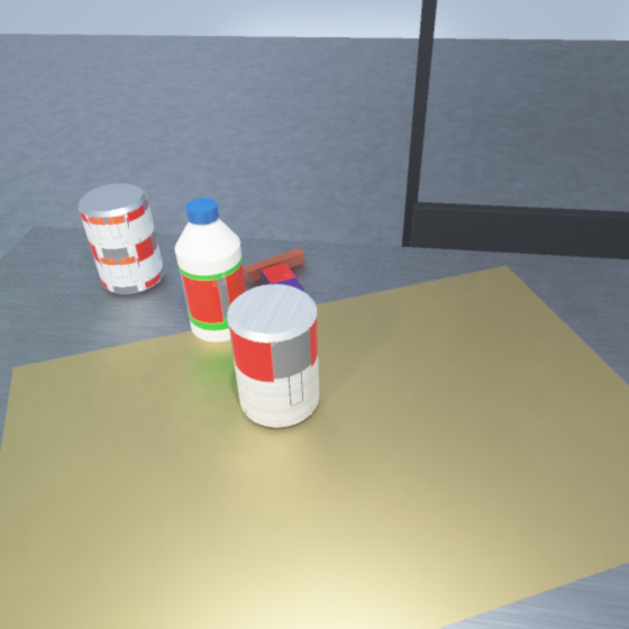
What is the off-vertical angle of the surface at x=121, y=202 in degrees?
89°
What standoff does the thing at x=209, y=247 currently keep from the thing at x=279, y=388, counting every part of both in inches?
2.6 inches
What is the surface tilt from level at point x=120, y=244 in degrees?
90°
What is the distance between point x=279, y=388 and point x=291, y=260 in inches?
10.3 inches
